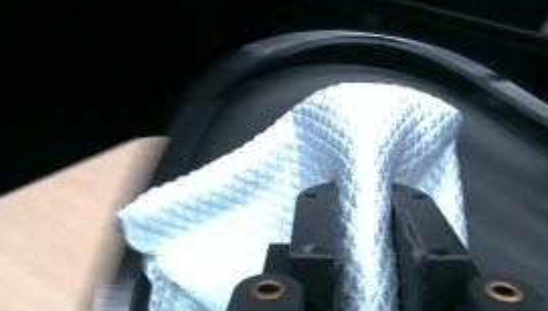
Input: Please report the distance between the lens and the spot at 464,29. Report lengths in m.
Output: 0.919 m.
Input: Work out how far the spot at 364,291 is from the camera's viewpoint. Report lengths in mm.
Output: 80 mm.
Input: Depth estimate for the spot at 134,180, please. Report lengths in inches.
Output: 18.4 in.
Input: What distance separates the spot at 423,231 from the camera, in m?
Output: 0.076 m.
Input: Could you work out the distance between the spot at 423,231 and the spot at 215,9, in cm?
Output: 125.2 cm.
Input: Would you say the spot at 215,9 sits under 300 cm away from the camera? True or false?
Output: True.
